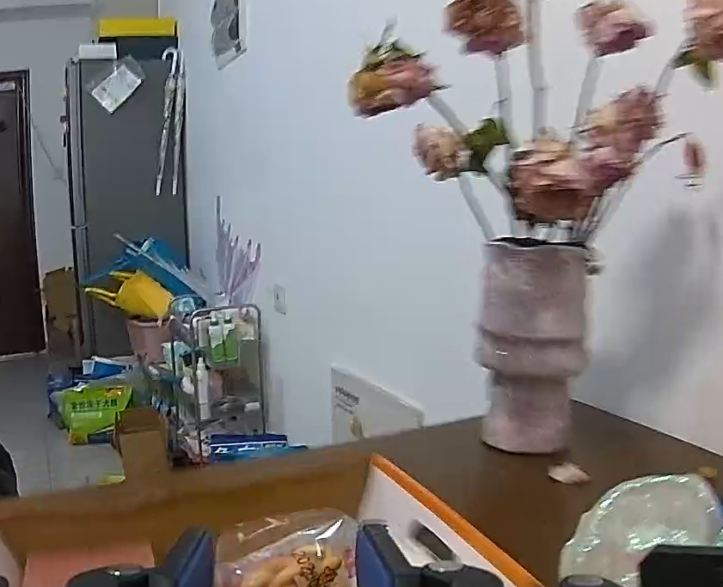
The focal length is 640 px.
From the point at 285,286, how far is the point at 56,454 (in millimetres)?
1377

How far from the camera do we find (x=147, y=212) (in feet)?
9.578

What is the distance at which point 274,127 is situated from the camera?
1.934 m

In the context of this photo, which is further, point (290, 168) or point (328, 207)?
point (290, 168)

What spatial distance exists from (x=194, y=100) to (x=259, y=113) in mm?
854

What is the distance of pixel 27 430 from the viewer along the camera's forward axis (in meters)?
2.744

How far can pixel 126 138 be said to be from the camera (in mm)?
2825

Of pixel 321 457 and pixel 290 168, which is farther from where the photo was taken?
pixel 290 168

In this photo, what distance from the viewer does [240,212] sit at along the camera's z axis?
2299mm

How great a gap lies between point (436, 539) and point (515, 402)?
299 mm

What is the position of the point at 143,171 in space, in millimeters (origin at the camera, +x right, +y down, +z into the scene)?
(-1007, -597, 2883)

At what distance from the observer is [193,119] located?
109.56 inches

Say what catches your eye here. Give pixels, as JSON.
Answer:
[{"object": "clear-wrapped snack packet", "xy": [284, 569]}]

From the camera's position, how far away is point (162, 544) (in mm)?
449

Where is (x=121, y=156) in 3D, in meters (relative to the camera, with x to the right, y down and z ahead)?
(-1.099, -0.666, 2.824)

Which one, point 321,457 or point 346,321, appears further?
point 346,321

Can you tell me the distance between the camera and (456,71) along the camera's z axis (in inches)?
44.16

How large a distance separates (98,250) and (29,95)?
2.039m
